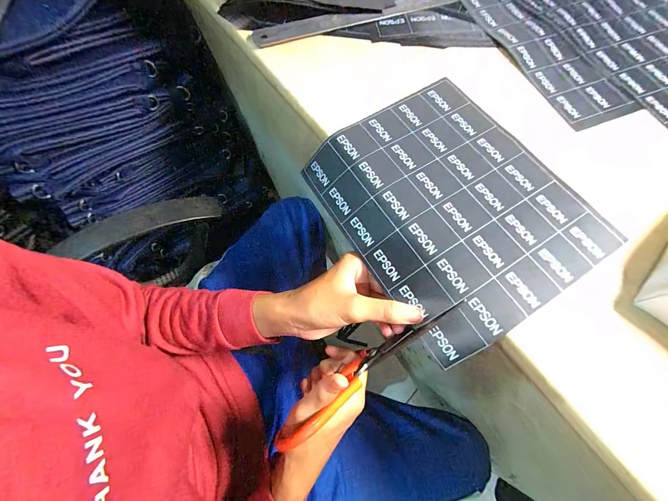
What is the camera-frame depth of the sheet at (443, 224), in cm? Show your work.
Opposite edges: (380, 109), (532, 315)
Physical span parallel to the image plane ≈ 25.0 cm
Span in the image = sqrt((532 - 380)^2 + (315 - 109)^2) = 256 px
Focal length ≈ 280 px
Distance from the camera = focal length * physical span / span in the image = 280 * 25.0 / 256 = 27.3 cm
